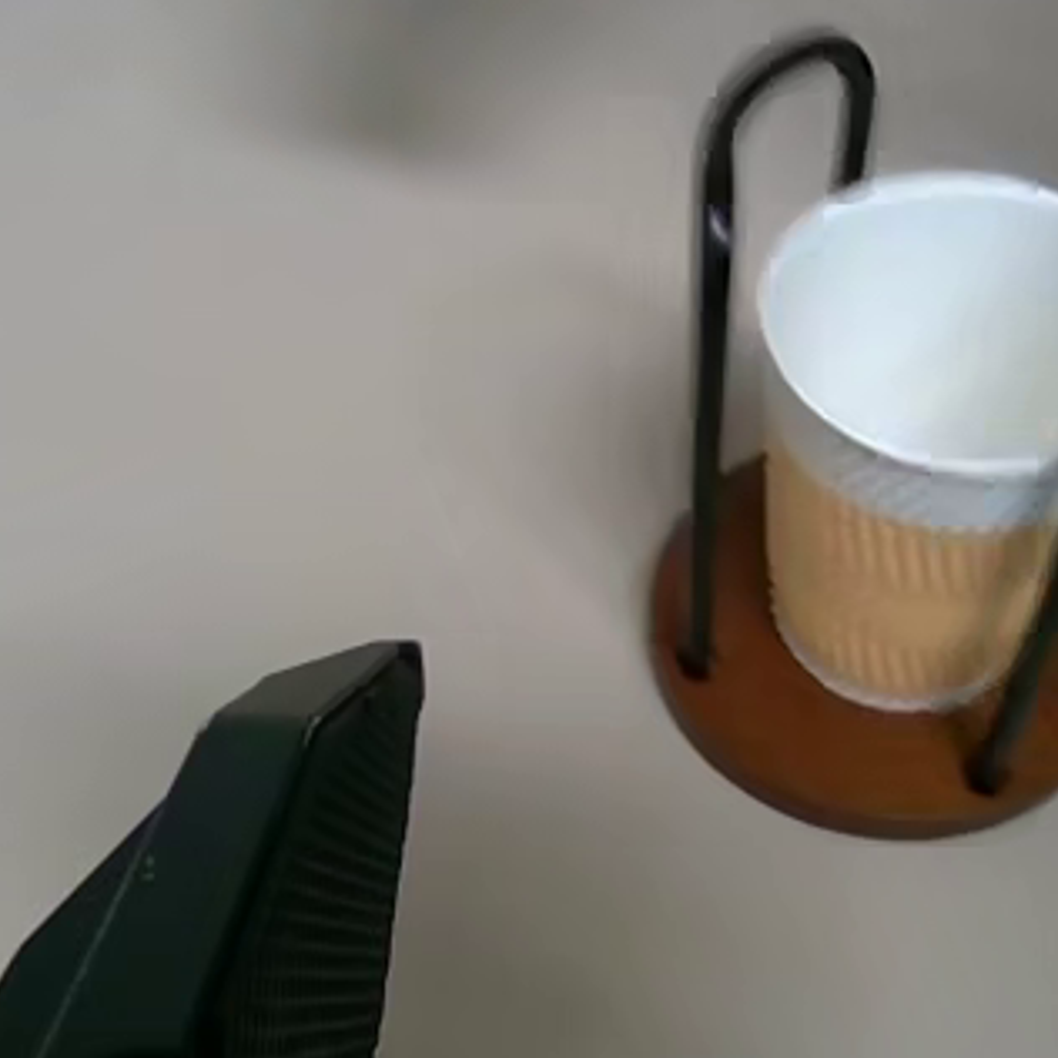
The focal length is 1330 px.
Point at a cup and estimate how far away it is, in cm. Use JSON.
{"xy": [955, 319], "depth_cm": 25.4}
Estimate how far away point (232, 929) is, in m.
0.064
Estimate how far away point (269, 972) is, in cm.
6.7
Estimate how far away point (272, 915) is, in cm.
6.7
